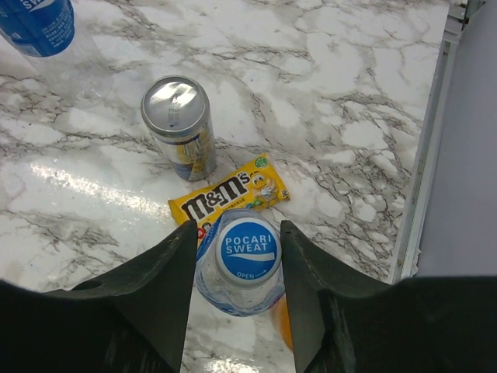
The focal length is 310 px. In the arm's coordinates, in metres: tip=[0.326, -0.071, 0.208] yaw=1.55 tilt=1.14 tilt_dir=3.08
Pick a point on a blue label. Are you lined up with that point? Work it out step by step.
Blue label: at (249, 246)
Going straight down, the gripper lands at: (238, 228)
Gap right in the image ≈ 0.004 m
Gap up in the image ≈ -0.010 m
Image right, in the arm's axes = (cos(yaw), sin(yaw)) = (cos(1.55), sin(1.55)) = (0.021, 1.000)
Image up, in the arm's axes = (-sin(yaw), cos(yaw)) = (-1.000, 0.021)
Move = gap right · image right + gap up · image up = 0.004 · (0.021, 1.000) + (-0.010) · (-1.000, 0.021) = (0.010, 0.004) m
Target = tip + move = (0.326, -0.071) + (0.010, 0.004) = (0.336, -0.067) m
Distance to move = √(0.010² + 0.004²) = 0.011 m
Lined up (within 0.02 m)? 0.011 < 0.02, so yes
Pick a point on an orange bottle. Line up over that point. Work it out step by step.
Orange bottle: at (280, 310)
Going straight down, the gripper lands at: (238, 228)
Gap right in the image ≈ 0.049 m
Gap up in the image ≈ -0.059 m
Image right, in the arm's axes = (cos(yaw), sin(yaw)) = (cos(1.55), sin(1.55)) = (0.021, 1.000)
Image up, in the arm's axes = (-sin(yaw), cos(yaw)) = (-1.000, 0.021)
Move = gap right · image right + gap up · image up = 0.049 · (0.021, 1.000) + (-0.059) · (-1.000, 0.021) = (0.060, 0.048) m
Target = tip + move = (0.326, -0.071) + (0.060, 0.048) = (0.386, -0.023) m
Distance to move = √(0.060² + 0.048²) = 0.077 m
Lined up already (within 0.02 m)? 0.077 ≥ 0.02, so no
